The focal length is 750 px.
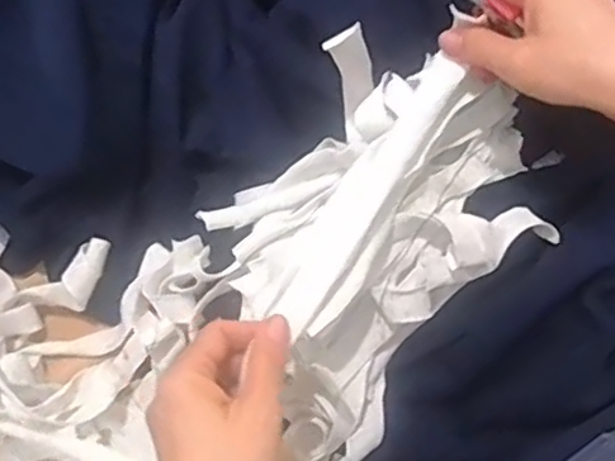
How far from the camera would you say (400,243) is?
44.3 cm

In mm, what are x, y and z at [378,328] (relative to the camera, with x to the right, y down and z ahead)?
(43, 60, 453)

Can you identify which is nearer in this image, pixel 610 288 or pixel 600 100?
pixel 600 100

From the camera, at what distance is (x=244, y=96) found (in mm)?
483

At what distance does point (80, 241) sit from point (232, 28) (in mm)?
177

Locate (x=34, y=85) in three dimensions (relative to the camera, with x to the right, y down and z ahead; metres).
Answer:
(-0.167, -0.089, 0.466)

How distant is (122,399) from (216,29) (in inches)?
9.98

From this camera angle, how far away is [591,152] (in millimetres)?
465

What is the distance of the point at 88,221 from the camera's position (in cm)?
50.9

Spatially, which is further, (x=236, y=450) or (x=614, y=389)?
(x=614, y=389)

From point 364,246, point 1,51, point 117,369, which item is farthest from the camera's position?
point 117,369

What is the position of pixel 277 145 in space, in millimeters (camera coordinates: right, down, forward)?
(-20, -56, 486)

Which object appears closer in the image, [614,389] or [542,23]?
[542,23]

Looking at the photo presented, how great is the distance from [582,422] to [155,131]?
32.3cm

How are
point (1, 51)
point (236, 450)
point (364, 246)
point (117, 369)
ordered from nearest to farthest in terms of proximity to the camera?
1. point (236, 450)
2. point (364, 246)
3. point (1, 51)
4. point (117, 369)

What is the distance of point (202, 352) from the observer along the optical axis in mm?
383

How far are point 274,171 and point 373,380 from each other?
0.486ft

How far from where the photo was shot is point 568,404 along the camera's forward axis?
449 millimetres

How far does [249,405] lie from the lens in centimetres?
36.6

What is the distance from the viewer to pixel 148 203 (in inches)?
19.85

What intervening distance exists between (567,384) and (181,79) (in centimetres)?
30.7

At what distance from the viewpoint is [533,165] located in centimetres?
47.4
